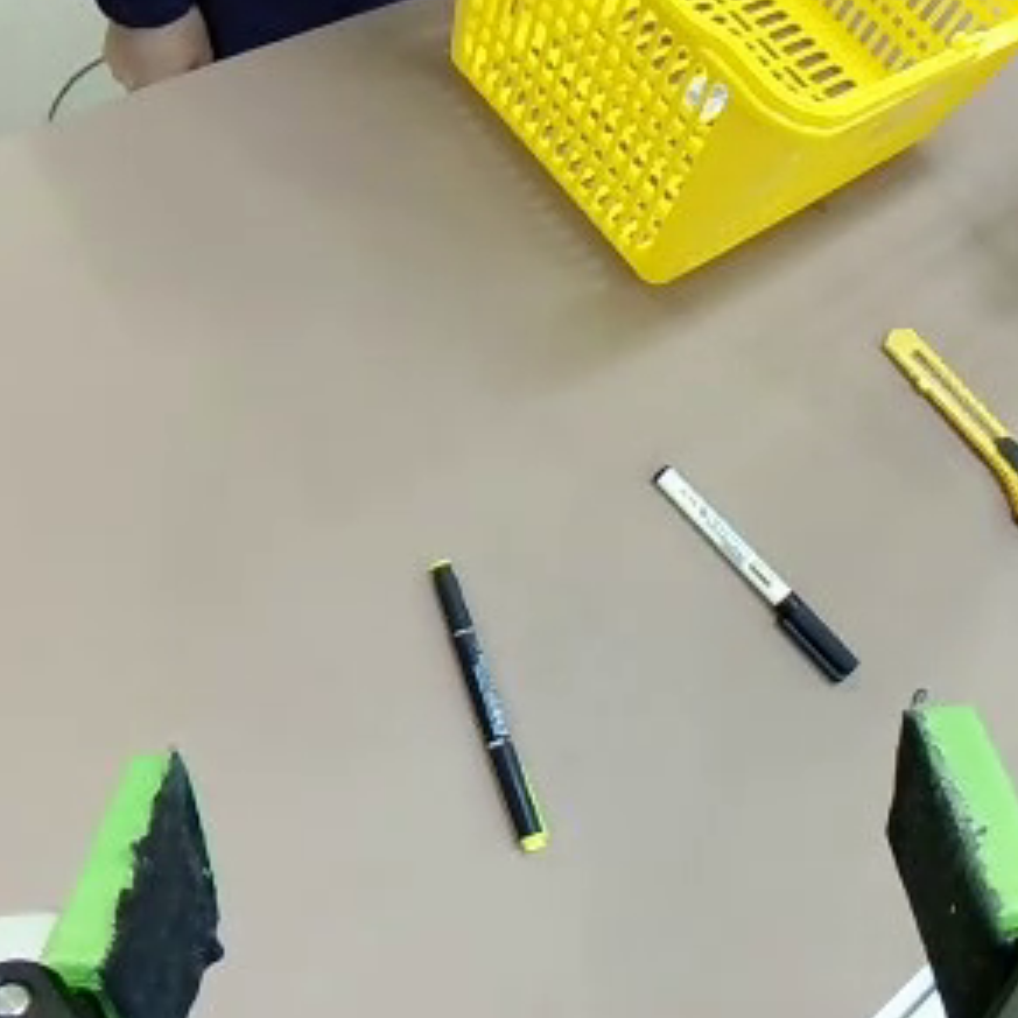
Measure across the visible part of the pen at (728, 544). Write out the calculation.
True size ≈ 13.7 cm
Endpoints: (660, 469), (846, 673)
Apparent size = √((846 − 660)² + (673 − 469)²) = 276 px
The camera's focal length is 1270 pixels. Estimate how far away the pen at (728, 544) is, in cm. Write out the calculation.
Distance = focal length × true size ÷ apparent size = 1270 × 13.7 ÷ 276 = 63.0 cm
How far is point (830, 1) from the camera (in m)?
0.82
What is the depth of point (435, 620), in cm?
55.4
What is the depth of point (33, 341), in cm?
57.1
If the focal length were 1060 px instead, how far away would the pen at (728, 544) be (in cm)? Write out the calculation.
Distance = focal length × true size ÷ apparent size = 1060 × 13.7 ÷ 276 = 52.6 cm
